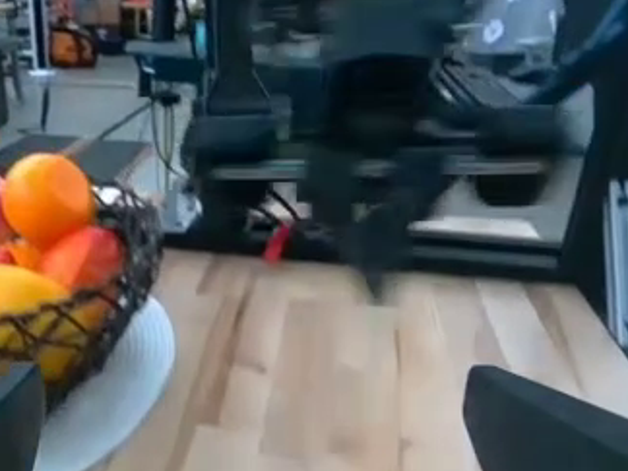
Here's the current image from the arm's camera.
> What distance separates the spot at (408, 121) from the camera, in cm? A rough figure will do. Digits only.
32
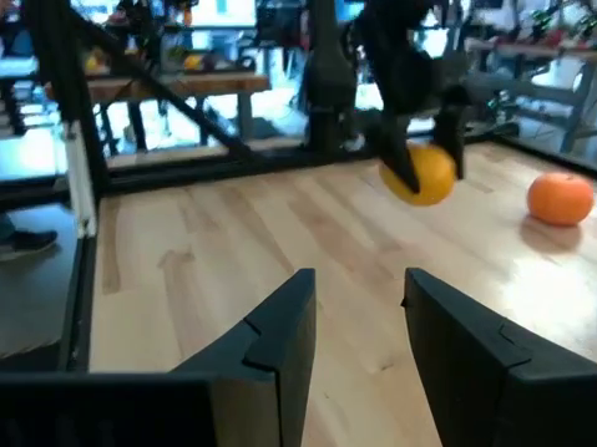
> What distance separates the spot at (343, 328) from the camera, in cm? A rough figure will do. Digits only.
34
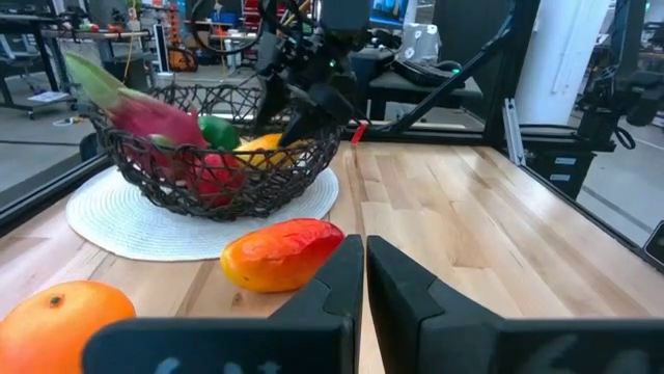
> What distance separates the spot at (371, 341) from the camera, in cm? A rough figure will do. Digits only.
29
